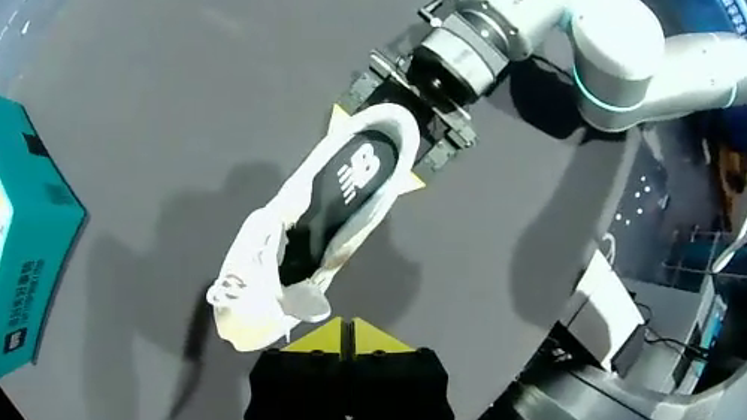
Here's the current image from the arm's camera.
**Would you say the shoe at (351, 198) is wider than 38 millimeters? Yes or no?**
yes

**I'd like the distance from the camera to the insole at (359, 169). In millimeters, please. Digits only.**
317

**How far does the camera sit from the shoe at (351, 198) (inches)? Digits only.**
12.5

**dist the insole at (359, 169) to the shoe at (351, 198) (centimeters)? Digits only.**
2.9

